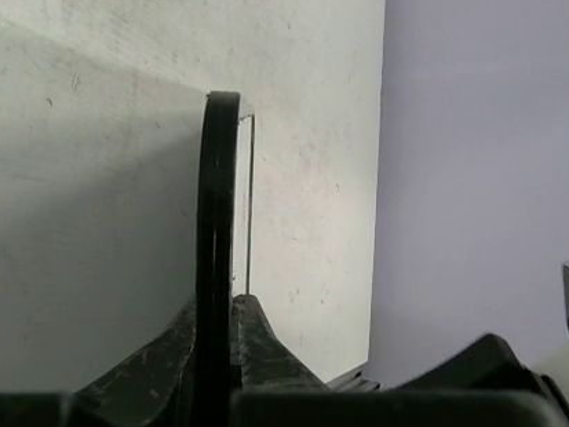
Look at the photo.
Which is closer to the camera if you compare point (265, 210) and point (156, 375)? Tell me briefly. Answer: Point (156, 375), I think.
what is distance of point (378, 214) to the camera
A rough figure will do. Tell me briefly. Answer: Around 88 cm.
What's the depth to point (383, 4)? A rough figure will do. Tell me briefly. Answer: Depth: 87 cm.
